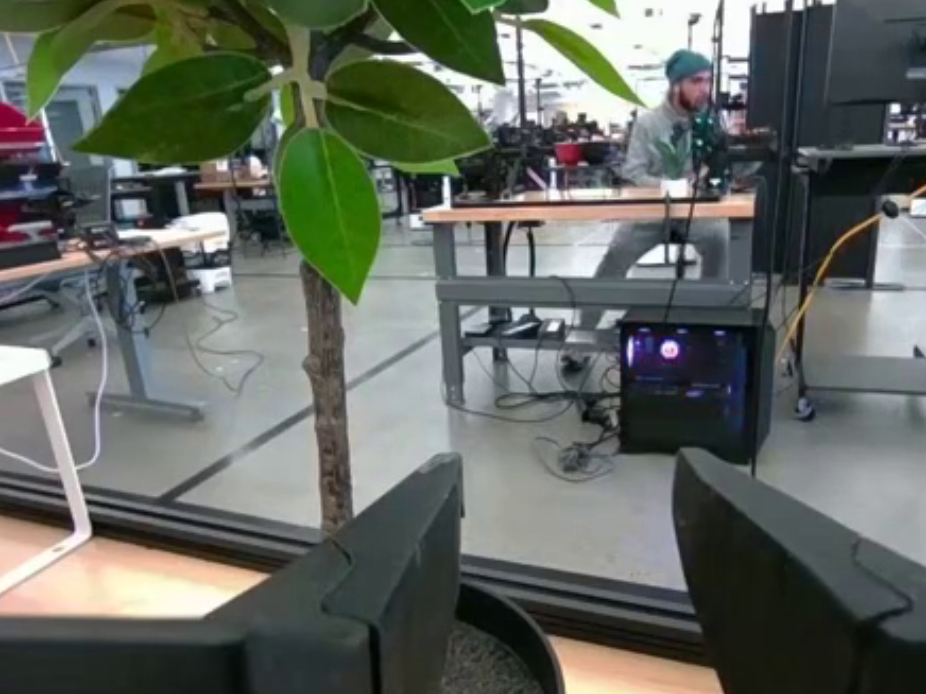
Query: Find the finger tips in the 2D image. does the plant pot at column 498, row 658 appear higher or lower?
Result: Lower
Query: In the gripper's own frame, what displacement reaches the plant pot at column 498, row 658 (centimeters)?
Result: 1.0 cm left, then 12.5 cm down, then 9.1 cm forward
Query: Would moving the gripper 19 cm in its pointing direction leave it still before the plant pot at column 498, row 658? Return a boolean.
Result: False
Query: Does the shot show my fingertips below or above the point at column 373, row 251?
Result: Below
